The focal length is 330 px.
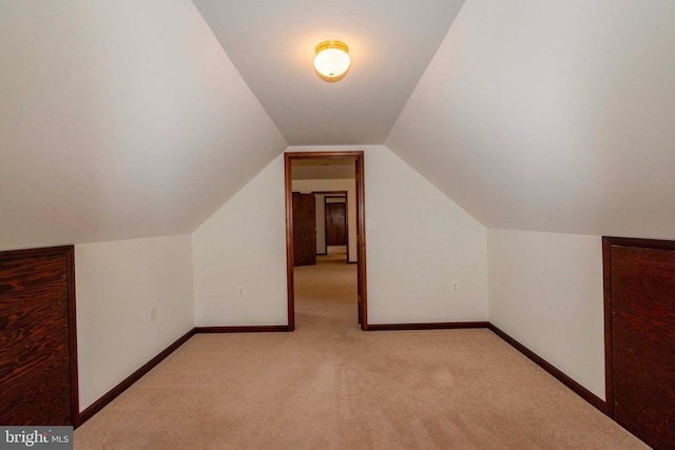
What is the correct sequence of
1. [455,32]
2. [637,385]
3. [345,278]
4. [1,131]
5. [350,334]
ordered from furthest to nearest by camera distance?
[345,278]
[350,334]
[637,385]
[455,32]
[1,131]

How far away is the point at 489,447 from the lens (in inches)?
63.9

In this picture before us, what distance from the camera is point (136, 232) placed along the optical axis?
2.38 metres

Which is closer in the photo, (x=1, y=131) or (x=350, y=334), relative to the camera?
(x=1, y=131)

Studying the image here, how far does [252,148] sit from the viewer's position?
2.77 m

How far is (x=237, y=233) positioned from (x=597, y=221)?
9.90 feet

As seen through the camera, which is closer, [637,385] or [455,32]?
[455,32]

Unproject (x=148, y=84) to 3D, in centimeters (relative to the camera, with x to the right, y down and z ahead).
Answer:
(-76, -56, 131)

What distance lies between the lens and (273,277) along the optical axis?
3.49m

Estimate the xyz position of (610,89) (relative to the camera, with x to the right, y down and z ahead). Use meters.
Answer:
(0.88, -0.44, 1.05)

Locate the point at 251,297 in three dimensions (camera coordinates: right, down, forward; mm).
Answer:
(-915, 774, 3479)

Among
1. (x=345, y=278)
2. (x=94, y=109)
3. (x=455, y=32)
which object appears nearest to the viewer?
(x=94, y=109)

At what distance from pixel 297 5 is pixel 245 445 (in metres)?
2.05

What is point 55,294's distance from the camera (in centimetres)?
172

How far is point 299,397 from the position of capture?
2109 mm

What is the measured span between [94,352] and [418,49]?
252cm

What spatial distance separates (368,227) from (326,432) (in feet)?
6.74

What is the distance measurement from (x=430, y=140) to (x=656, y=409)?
197 cm

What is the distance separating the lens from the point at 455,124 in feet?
6.57

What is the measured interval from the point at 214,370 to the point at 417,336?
1843 millimetres

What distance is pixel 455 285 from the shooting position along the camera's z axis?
3.44 meters

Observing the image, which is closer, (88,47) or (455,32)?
(88,47)

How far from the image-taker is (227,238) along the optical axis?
3.49 m
